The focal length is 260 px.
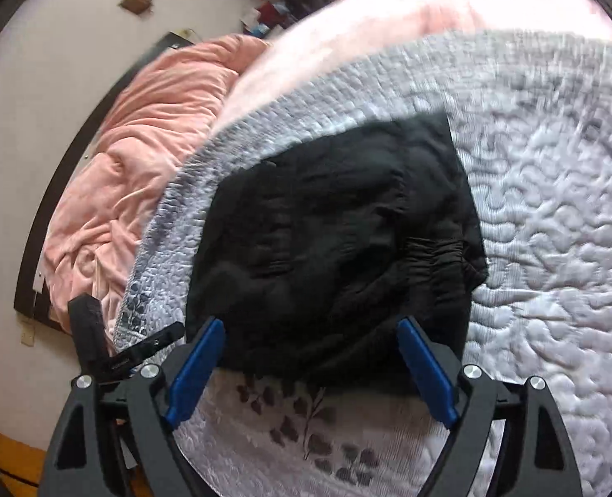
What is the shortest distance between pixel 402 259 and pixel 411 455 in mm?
157

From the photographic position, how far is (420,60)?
0.286 m

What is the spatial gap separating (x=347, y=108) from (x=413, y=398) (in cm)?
37.1

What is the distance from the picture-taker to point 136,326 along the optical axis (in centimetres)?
52.7

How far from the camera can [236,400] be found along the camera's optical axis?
0.275 meters

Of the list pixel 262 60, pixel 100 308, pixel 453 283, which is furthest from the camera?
pixel 262 60

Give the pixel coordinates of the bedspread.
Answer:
(560, 230)

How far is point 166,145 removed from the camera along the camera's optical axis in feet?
2.108

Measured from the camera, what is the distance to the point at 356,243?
16.0 cm

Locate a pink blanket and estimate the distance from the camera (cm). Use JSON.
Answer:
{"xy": [142, 147], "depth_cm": 60.6}

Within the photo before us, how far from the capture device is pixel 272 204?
0.732 ft

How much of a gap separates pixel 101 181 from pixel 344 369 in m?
0.786

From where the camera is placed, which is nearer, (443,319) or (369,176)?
(443,319)

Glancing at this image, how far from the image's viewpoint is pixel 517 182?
0.158 m

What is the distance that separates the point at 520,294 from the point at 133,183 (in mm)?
797

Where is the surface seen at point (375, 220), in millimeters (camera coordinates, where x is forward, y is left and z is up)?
(157, -44, 18)

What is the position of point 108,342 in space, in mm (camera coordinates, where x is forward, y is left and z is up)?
(477, 505, -235)

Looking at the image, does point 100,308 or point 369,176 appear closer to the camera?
point 369,176

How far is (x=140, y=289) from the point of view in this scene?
1.793 feet
